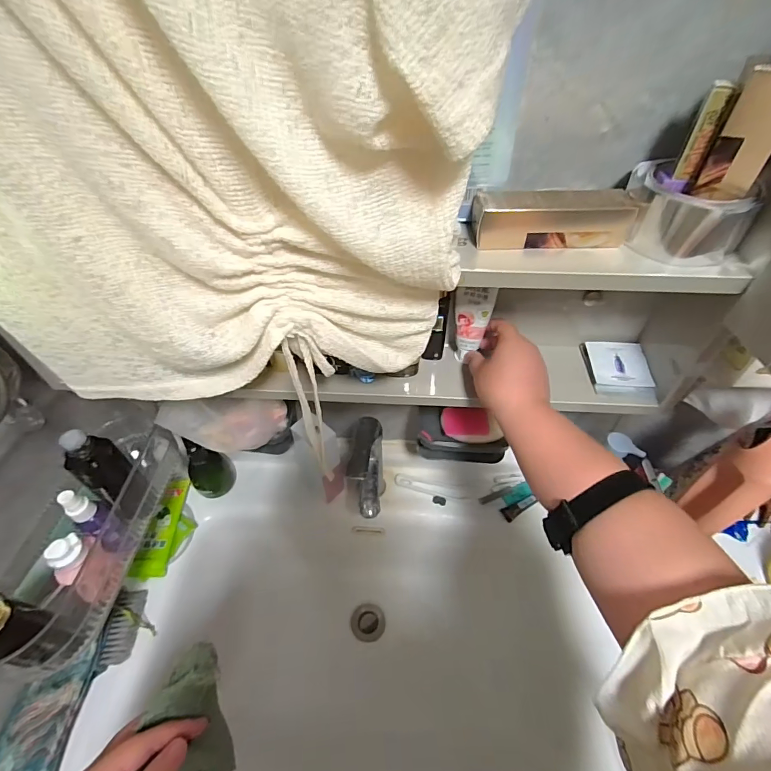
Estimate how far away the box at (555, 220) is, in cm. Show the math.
Endpoints: (471, 221), (636, 217)
Real size ≈ 14.2 cm
Size in the image = √((636 − 471)² + (221 − 217)²) = 165 px
Focal length ≈ 410 px
Distance from the camera = focal length × real size / size in the image = 410 × 14.2 / 165 = 35.3 cm
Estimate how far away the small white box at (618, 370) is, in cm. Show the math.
Endpoints: (581, 344), (655, 387)
Real size ≈ 10.0 cm
Size in the image = √((655 − 581)² + (387 − 344)²) = 86 px
Distance from the camera = focal length × real size / size in the image = 410 × 10.0 / 86 = 47.7 cm
